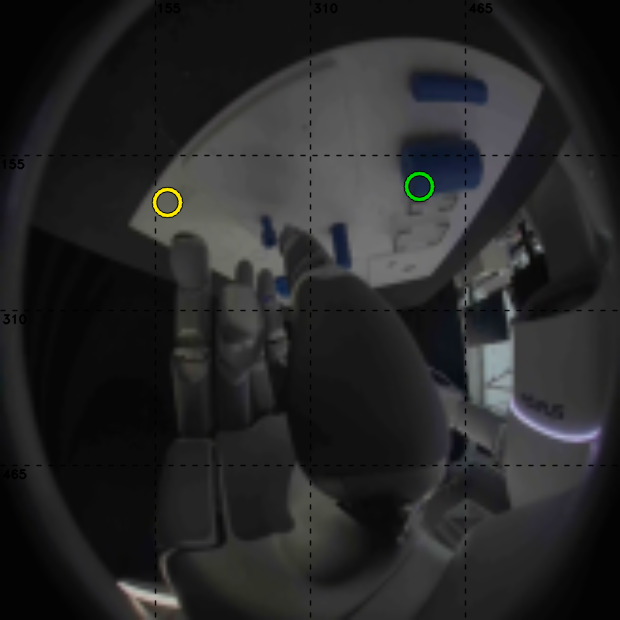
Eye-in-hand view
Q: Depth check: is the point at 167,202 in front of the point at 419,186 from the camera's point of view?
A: nope
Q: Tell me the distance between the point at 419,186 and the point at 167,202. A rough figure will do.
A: about 204 millimeters
